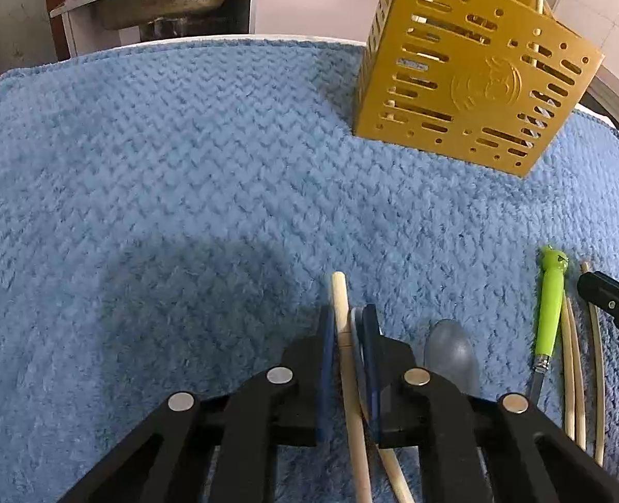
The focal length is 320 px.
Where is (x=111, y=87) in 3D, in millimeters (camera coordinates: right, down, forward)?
(-190, -147, 226)

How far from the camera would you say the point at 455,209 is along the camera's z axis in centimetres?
18.8

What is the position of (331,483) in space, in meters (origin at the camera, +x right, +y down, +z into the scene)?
(0.006, 0.096, 0.106)

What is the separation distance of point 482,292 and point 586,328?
0.09 m

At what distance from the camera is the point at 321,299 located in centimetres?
14.9

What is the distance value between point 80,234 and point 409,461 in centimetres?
20.5

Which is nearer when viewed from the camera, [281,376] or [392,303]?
[281,376]

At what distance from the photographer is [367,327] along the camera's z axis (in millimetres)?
105

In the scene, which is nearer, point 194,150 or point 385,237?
point 385,237

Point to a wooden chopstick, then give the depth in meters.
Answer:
(341,300), 0.134 meters

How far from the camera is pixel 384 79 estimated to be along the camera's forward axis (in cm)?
17.4

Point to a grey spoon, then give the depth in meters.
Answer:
[450,351], 0.126 meters

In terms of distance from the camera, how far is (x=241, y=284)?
0.487 ft

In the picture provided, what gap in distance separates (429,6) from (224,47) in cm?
22.6

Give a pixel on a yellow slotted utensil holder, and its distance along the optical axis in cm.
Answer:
(471, 79), 16.0 cm

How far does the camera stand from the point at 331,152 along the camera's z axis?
0.20m

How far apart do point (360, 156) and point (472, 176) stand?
0.09 metres

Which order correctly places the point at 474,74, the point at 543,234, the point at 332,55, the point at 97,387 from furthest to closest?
the point at 332,55 > the point at 543,234 > the point at 474,74 > the point at 97,387

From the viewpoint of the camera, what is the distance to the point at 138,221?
0.16 metres

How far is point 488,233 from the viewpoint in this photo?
181mm
